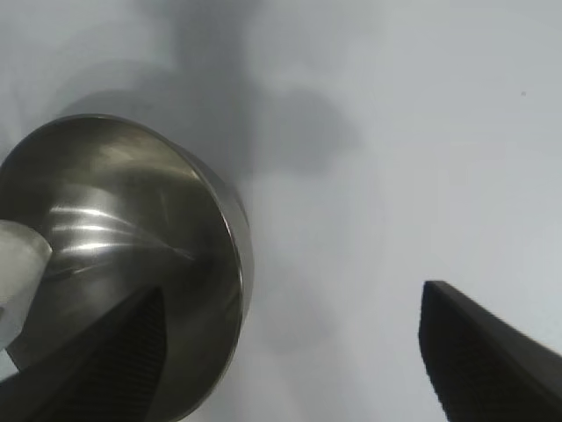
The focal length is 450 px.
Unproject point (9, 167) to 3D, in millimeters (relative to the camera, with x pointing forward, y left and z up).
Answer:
(290, 175, 21)

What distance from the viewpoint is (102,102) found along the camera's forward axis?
1.215ft

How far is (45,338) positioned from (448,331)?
310mm

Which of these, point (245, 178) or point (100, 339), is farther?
point (245, 178)

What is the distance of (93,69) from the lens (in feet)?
1.22

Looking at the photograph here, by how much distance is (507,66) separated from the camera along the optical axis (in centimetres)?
29.0

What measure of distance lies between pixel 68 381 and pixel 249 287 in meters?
0.21

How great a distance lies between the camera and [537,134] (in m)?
0.29

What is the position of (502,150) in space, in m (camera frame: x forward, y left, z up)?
(0.294, -0.142, 0.033)

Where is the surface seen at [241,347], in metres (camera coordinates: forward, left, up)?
(0.349, 0.032, -0.113)

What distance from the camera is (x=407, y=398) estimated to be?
318 millimetres

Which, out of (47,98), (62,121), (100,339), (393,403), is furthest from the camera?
(47,98)

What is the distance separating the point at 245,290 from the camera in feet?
0.88

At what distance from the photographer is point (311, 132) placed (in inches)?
12.84

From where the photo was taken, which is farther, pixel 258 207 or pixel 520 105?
pixel 258 207

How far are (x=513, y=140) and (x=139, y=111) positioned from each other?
0.899ft

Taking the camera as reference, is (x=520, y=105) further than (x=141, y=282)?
No

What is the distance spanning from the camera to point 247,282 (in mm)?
279

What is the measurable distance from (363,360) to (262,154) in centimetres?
16.7

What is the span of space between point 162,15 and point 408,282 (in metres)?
0.27

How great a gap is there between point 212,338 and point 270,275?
0.200 ft

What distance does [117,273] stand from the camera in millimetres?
366

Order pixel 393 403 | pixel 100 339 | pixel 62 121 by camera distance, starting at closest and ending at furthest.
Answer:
pixel 100 339 < pixel 62 121 < pixel 393 403
